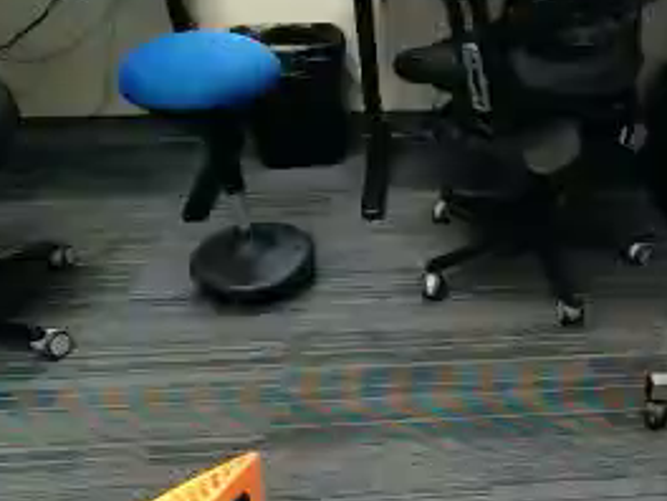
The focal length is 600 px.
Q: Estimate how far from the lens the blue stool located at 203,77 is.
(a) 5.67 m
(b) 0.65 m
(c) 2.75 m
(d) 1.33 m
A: d
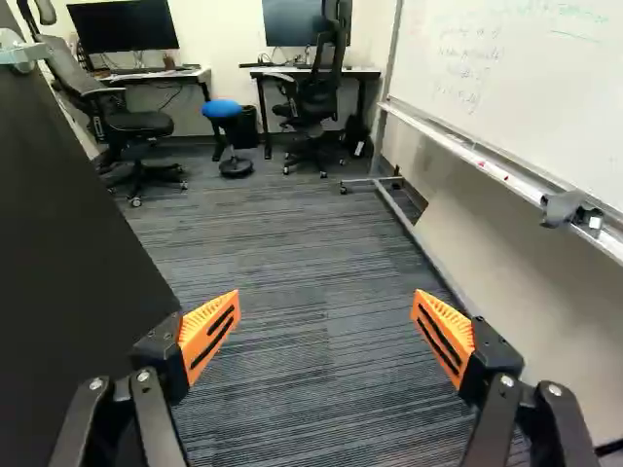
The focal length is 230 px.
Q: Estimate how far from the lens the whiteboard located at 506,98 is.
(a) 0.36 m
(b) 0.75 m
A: b
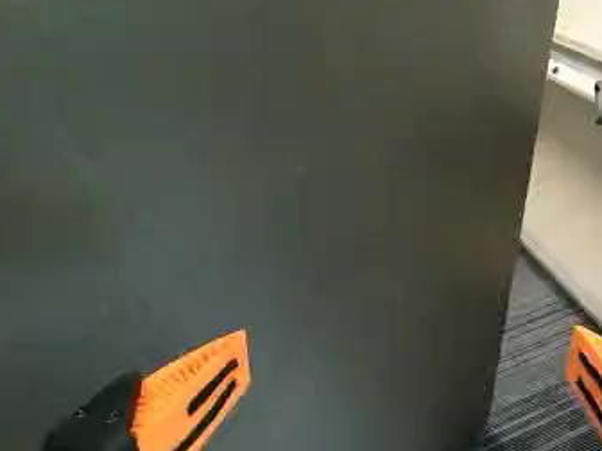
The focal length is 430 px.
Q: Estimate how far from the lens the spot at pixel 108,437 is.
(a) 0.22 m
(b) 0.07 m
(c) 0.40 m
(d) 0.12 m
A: d
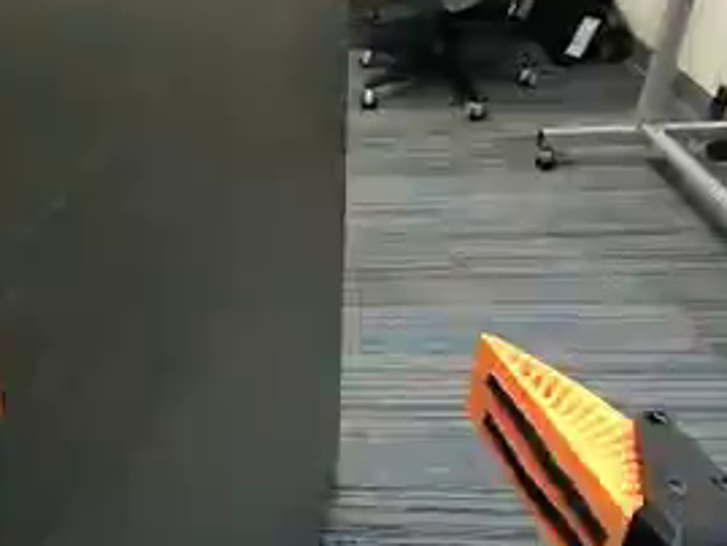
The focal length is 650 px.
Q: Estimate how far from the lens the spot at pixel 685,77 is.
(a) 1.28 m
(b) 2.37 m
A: b
